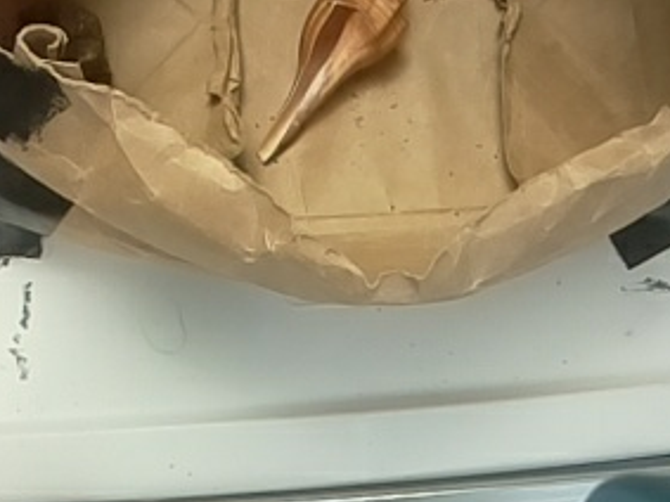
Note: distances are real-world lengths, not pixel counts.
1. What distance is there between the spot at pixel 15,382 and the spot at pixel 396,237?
about 15.1 cm
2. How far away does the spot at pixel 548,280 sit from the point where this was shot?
about 29.9 cm
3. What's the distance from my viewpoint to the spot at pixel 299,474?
about 28.2 cm
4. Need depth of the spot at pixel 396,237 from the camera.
about 29.5 cm
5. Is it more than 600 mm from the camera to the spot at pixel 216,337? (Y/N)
N
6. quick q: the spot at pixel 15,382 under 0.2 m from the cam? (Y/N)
N
